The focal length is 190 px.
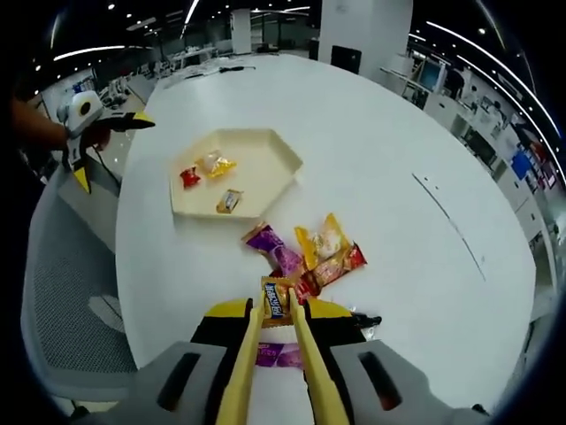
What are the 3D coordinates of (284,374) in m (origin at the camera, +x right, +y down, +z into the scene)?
(0.005, 0.169, 0.147)

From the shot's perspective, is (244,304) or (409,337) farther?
(409,337)

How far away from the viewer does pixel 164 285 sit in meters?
0.199

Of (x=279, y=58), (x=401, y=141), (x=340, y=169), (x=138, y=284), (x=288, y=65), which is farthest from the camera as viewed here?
(x=279, y=58)

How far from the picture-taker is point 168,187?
0.291 meters

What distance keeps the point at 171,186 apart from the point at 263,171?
5.94 inches

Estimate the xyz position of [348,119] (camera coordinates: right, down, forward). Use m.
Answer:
(0.189, -0.263, 0.434)

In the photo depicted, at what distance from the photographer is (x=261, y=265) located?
0.220m

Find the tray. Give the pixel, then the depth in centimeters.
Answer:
[265, 173], 29.6 centimeters

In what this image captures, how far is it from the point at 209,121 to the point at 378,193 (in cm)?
43.0

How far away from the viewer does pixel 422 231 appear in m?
0.245

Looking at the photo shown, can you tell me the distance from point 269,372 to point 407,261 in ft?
0.757

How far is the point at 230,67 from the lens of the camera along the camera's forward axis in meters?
0.817

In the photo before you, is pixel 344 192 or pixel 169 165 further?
pixel 169 165

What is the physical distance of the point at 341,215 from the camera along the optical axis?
26.1 centimetres

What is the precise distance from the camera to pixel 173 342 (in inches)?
6.27

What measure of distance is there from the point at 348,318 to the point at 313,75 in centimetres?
98.3

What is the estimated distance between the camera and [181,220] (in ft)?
0.834
